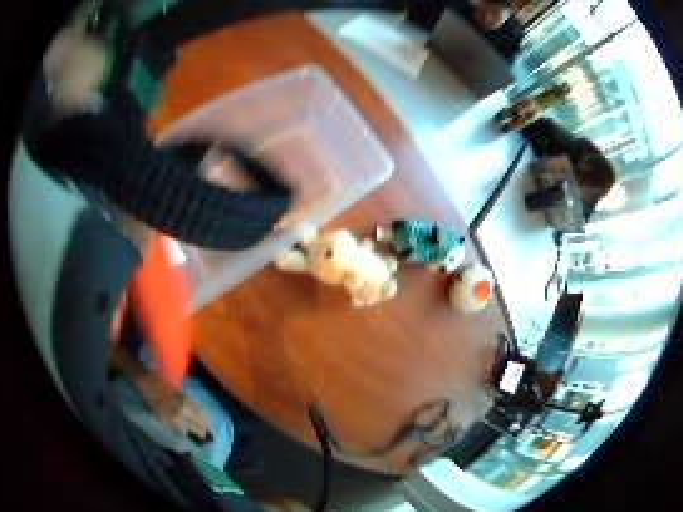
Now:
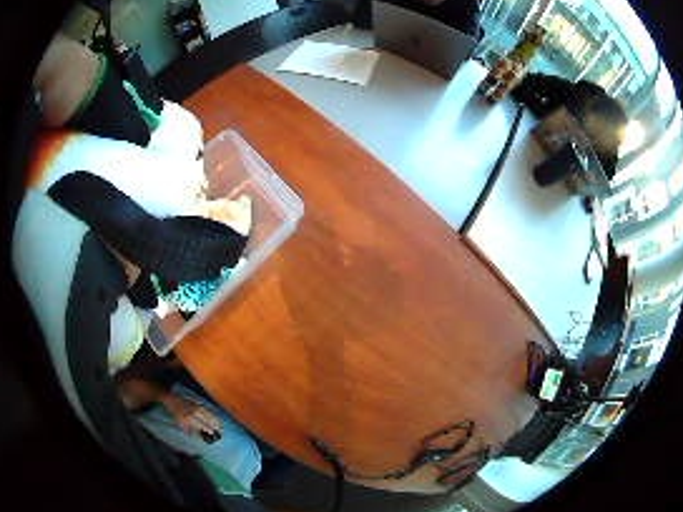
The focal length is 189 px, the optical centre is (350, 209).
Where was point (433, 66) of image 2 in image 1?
[473, 83]
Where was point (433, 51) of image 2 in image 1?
[477, 70]
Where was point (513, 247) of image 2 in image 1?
[501, 251]
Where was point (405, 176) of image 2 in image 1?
[438, 170]
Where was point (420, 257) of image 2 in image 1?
hidden
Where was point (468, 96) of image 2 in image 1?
[489, 119]
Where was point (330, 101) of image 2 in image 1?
[385, 80]
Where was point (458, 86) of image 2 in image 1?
[483, 107]
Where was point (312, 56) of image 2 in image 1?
[370, 31]
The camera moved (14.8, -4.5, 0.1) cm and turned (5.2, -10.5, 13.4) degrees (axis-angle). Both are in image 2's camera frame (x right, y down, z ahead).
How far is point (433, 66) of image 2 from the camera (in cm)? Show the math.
Same point in image 1: (473, 83)
Lens distortion: too large to triangulate
Estimated depth ≈ 51.1 cm
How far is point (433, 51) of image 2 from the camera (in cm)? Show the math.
Same point in image 1: (477, 70)
Lens distortion: too large to triangulate
Estimated depth ≈ 46.1 cm
